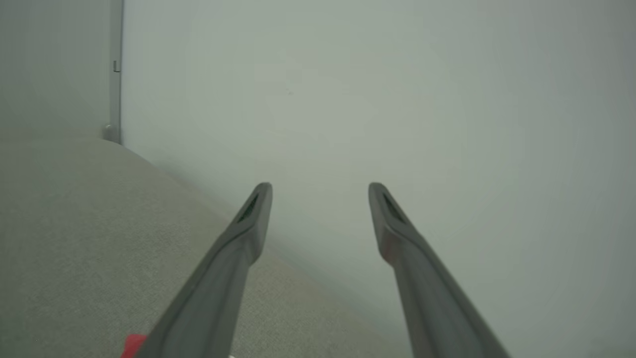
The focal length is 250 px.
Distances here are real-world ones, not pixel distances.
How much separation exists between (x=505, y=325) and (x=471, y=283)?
0.10m

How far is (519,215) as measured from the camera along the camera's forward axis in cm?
39.4

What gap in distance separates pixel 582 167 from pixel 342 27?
458mm

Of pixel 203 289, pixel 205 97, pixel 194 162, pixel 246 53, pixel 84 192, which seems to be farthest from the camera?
pixel 194 162

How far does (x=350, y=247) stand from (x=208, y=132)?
1.555 feet

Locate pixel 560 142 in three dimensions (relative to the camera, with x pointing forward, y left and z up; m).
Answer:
(0.352, -0.371, 0.052)

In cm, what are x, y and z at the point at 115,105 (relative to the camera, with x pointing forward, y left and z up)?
(83.0, 71.2, 25.2)

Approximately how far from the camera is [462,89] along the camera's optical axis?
393 mm

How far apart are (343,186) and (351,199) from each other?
0.03 metres

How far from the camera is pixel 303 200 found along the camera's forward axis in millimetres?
567

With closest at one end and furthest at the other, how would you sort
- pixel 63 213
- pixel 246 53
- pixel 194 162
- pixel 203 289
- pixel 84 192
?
pixel 203 289, pixel 63 213, pixel 84 192, pixel 246 53, pixel 194 162

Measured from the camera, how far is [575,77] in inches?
12.92

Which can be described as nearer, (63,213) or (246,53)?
(63,213)

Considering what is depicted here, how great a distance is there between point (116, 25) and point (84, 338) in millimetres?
906

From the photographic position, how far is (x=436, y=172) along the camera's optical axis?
0.43 m

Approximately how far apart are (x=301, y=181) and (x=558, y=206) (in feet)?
1.52

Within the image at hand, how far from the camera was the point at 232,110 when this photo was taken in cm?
60.2

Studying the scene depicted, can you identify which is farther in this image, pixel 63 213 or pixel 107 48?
pixel 107 48

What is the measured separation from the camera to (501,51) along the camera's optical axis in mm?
360

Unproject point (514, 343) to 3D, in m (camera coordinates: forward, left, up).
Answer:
(0.436, -0.376, -0.319)

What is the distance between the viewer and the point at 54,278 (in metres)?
0.26

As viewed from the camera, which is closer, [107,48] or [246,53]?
[246,53]

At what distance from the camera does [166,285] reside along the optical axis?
30.6 centimetres
